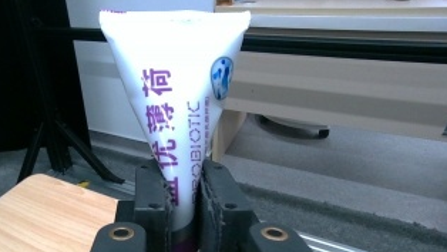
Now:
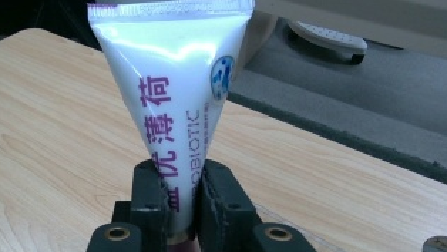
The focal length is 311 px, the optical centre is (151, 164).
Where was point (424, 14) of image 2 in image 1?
[360, 102]
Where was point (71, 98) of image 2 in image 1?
[69, 237]
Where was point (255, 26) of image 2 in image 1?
[228, 116]
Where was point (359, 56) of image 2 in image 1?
[325, 131]
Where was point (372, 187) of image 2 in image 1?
out of view
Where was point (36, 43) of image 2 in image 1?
[39, 188]
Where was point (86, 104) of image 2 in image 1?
[80, 241]
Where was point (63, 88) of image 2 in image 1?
[62, 228]
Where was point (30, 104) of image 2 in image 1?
[37, 246]
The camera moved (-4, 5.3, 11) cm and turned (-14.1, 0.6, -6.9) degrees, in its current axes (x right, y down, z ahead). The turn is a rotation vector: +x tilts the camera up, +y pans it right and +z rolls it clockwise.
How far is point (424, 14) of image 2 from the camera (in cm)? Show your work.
Same point in image 1: (360, 102)
Lens distortion: small
Without the rotation = (360, 102) rotated by (14.1, -0.6, 6.9) degrees = (382, 46)
Parallax in x = 382 - 424 = -42 px
Pixels from centre = 382 - 151 = 231 px
Depth = (focal length * move right - pixels from centre * move ahead) / parallax = (311 * (-4) - 231 * 11) / (-42) = (-1244 - 2541) / (-42) = -3785 / (-42) = 90.1 cm
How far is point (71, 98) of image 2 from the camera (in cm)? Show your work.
Same point in image 1: (69, 237)
Lens distortion: small
Without the rotation = (69, 237) rotated by (14.1, -0.6, 6.9) degrees = (64, 149)
Parallax in y = 149 - 98 = 51 px
Pixels from centre = 149 - 164 = -15 px
Depth = (focal length * move down - pixels from centre * move ahead) / parallax = (311 * 5.3 - (-15) * 11) / 51 = (1648.3 - (-165)) / 51 = 1813.3 / 51 = 35.6 cm
